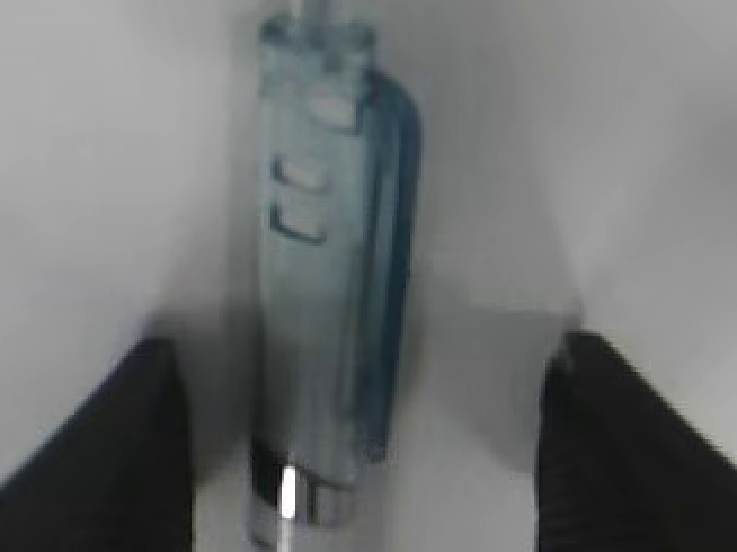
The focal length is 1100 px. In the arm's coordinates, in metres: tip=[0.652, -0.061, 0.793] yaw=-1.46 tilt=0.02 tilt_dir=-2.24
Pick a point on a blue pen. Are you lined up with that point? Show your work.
Blue pen: at (314, 386)
Spot straight below the gripper: (356, 369)
Error right in the image ~ -0.004 m
Error up in the image ~ 0.006 m
Image right, in the arm's axes = (cos(yaw), sin(yaw)) = (cos(-1.46), sin(-1.46)) = (0.111, -0.994)
Image up, in the arm's axes = (-sin(yaw), cos(yaw)) = (0.994, 0.111)
Move = error right * image right + error up * image up = -0.004 * (0.111, -0.994) + 0.006 * (0.994, 0.111) = (0.006, 0.005) m
Goal = tip + move = (0.652, -0.061) + (0.006, 0.005) = (0.658, -0.056) m
Length of the move = sqrt(0.006**2 + 0.005**2) = 0.008 m
Lined up (within 0.02 m)? 0.008 < 0.02, so yes
